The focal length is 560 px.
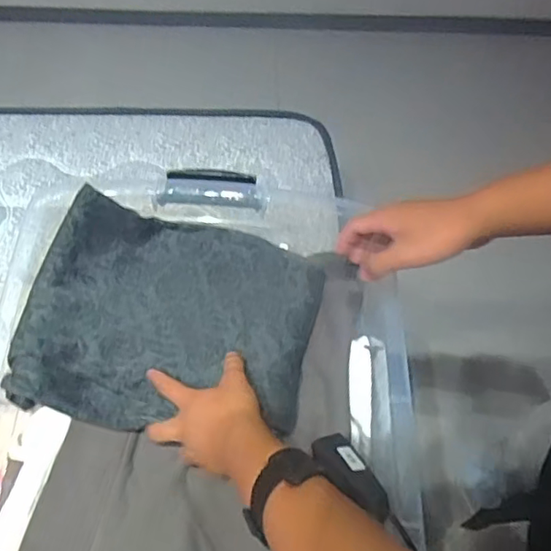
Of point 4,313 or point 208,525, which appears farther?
point 4,313

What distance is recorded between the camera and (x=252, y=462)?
0.451 meters

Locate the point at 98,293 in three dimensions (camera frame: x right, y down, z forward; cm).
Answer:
(-20.4, 2.1, 62.9)

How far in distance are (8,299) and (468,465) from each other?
40.32 inches

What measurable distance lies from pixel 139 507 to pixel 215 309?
21.7 centimetres

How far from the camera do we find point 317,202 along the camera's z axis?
1.016m

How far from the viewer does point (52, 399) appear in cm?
54.5

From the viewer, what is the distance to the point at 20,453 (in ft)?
1.717

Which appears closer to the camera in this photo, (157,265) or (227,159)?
(157,265)

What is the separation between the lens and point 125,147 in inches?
40.46

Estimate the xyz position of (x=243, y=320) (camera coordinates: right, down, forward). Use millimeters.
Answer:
(-38, 49, 631)

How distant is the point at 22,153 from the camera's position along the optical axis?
999 millimetres

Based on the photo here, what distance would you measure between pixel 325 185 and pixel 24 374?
0.658 metres

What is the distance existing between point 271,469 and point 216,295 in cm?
26.7

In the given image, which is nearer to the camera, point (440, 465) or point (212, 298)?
point (212, 298)

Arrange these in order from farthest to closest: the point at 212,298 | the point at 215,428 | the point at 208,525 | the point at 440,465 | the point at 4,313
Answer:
the point at 440,465 > the point at 4,313 > the point at 212,298 > the point at 208,525 > the point at 215,428

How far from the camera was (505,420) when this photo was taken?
54.43 inches

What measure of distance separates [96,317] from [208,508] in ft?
0.754

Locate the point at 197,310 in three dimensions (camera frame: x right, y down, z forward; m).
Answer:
(-0.091, 0.040, 0.644)

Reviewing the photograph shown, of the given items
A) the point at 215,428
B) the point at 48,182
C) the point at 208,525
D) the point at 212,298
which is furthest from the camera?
the point at 48,182

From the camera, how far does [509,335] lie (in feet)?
4.976

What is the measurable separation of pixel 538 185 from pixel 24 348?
1.598 ft

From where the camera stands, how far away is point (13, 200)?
0.957 metres
